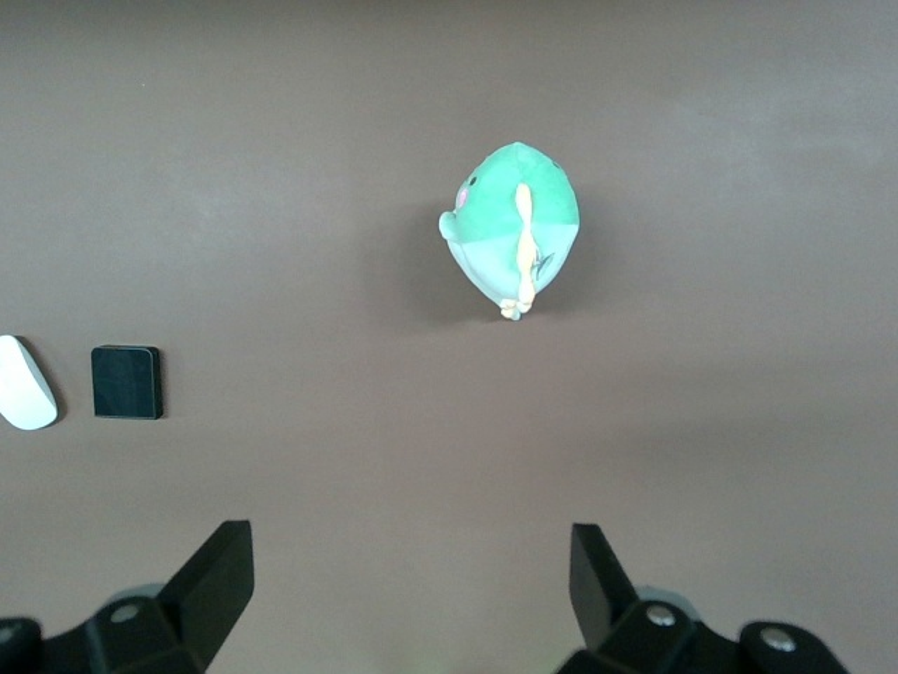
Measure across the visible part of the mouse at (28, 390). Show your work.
Physical size ≈ 9.0 cm
Edge pixels: (28, 353), (28, 428)
Size in the image = 428 - 353 = 75 px
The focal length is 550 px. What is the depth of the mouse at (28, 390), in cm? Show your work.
Depth = focal length × physical size / size in the image = 550 × 9.0 / 75 = 66.0 cm
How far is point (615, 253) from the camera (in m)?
0.603
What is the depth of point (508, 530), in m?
0.648
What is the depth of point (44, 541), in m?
0.663
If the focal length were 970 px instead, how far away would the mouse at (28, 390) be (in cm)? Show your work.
Depth = focal length × physical size / size in the image = 970 × 9.0 / 75 = 116.4 cm
